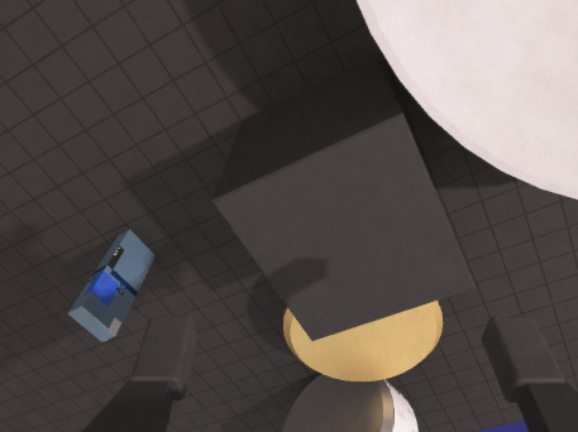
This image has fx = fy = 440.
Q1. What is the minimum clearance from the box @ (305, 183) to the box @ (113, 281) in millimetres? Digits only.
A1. 87

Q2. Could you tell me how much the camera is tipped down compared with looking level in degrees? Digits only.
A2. 57

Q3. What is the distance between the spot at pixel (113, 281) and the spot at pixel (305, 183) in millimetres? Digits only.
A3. 128

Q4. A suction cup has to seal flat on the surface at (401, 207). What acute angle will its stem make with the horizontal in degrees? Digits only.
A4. 90

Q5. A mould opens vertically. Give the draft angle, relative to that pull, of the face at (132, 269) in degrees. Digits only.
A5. 0

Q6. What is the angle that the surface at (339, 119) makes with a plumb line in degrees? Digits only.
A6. 0

